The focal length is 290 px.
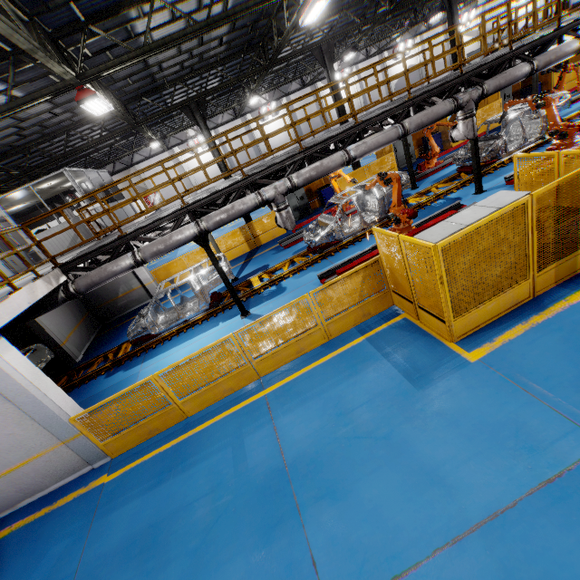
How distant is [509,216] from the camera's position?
516 centimetres

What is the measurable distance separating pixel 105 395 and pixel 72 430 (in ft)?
11.5

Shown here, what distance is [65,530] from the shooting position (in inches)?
228

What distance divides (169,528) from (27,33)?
9.78 meters

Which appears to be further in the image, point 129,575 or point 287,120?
point 287,120

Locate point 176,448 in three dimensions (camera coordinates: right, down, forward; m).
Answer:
(-2.54, 3.53, 6.47)

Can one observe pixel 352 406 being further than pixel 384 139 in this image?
No

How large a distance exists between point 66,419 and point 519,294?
9.99 metres

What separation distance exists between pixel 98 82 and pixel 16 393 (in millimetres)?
11005

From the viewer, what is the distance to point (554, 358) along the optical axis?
4844 millimetres

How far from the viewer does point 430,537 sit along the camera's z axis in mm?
3588

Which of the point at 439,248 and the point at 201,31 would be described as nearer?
the point at 439,248

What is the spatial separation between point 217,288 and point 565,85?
26.2m

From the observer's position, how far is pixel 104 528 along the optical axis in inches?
216

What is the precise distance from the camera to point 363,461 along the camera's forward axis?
4656 mm

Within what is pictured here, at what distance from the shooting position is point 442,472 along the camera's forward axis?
13.5ft

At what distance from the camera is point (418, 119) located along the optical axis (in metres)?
9.12

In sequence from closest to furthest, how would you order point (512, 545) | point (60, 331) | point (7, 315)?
1. point (512, 545)
2. point (7, 315)
3. point (60, 331)

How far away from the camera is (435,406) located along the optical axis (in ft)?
16.3

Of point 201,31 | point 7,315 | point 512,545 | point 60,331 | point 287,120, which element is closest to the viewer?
point 512,545

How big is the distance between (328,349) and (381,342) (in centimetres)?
129

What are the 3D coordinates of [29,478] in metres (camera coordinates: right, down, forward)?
(-5.94, 4.31, 6.61)

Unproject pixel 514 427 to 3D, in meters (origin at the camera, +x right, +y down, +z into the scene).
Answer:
(3.27, 2.00, 4.23)
